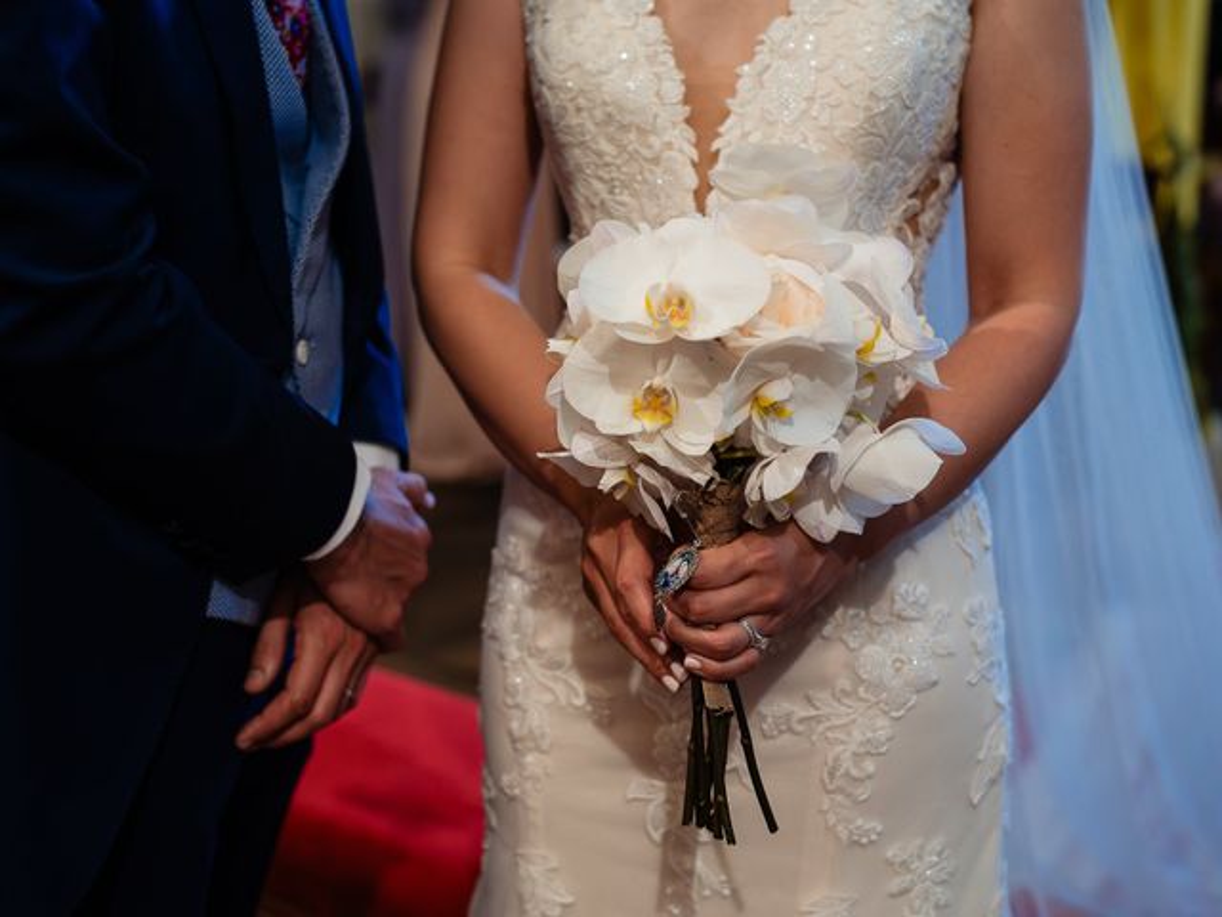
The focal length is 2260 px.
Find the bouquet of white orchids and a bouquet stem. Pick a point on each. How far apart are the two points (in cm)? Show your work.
Bouquet of white orchids: at (743, 375), depth ≈ 114.2 cm
Bouquet stem: at (718, 696), depth ≈ 125.2 cm
Difference across the image ≈ 17.4 cm
Depth difference = 125.2 − 114.2 = 11.0 cm
Straight-line distance = √(difference across the image² + depth difference²) = √(17.4² + 11.0²) = 20.6 cm
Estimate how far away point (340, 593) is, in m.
1.348
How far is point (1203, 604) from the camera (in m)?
1.867
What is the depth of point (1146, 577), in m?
1.827
